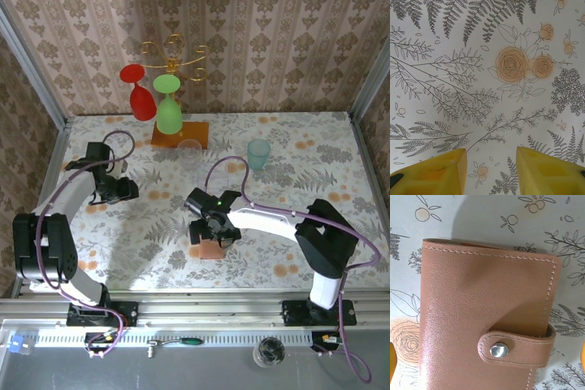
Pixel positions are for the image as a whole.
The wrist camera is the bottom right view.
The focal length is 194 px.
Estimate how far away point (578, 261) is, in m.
0.112
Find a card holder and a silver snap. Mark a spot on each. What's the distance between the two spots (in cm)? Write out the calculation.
Card holder: at (485, 307), depth: about 10.1 cm
Silver snap: at (498, 350), depth: about 10.2 cm
Offset across the image: about 2.4 cm
Depth offset = 10.2 - 10.1 = 0.1 cm
Total distance = sqrt(offset across the image^2 + depth offset^2) = sqrt(2.4^2 + 0.1^2) = 2.4 cm
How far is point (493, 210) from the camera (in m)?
0.108
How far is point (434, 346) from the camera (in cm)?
11.0
